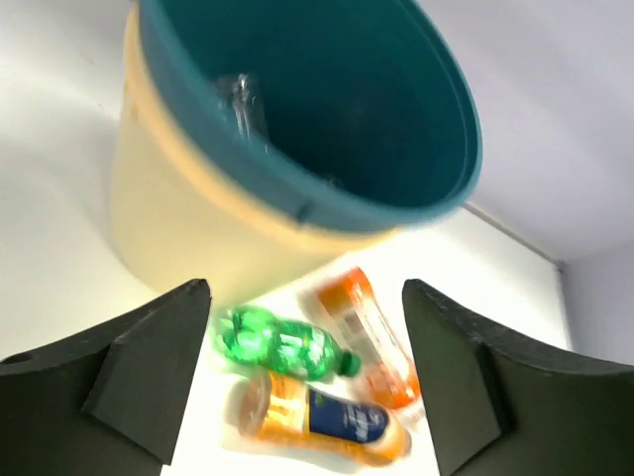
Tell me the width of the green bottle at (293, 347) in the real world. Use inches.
2.1 in
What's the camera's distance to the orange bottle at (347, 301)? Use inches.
18.1 in
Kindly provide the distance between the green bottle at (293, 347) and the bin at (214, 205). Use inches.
8.6 in
